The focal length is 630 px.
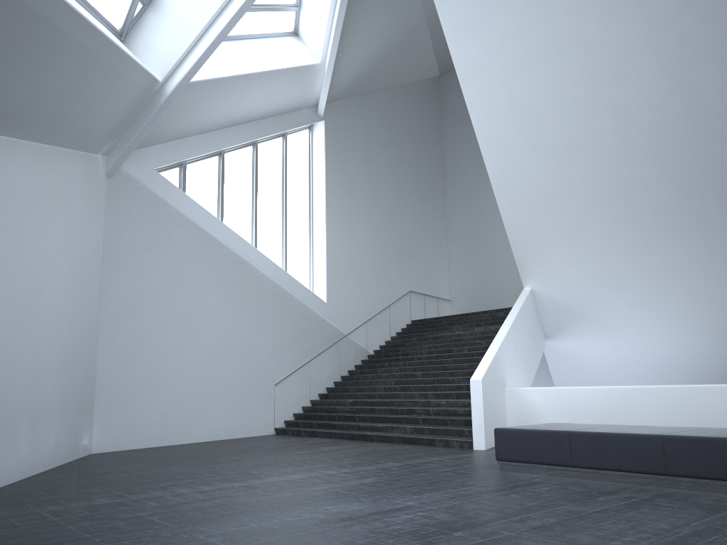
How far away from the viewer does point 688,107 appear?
10339 millimetres

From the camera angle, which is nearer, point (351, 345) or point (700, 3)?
point (700, 3)

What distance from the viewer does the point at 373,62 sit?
20.1 m

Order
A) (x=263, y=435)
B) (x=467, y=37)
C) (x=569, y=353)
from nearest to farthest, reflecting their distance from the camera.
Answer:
1. (x=467, y=37)
2. (x=263, y=435)
3. (x=569, y=353)

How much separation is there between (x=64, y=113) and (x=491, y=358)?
8684 millimetres

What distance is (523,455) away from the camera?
326 inches

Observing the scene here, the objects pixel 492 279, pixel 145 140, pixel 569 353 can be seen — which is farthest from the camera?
pixel 492 279

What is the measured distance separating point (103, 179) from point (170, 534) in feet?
31.0

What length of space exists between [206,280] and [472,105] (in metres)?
7.35

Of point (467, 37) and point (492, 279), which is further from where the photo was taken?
point (492, 279)

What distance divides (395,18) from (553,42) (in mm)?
8156

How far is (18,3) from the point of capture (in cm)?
625

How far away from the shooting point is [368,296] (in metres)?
21.0

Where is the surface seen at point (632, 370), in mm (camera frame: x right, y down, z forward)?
(7254, 2628, 16952)

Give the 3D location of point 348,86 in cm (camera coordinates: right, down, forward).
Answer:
(-47, -602, 2042)

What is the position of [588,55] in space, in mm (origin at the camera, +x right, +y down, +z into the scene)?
(3850, -3705, 10754)

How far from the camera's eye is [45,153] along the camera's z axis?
9.74m

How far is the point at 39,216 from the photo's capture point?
925 centimetres

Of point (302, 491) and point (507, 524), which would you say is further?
point (302, 491)

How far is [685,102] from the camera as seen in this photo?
405 inches

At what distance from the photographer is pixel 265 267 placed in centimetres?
1690

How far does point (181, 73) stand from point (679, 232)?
10.1m

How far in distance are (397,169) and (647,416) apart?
14851 millimetres
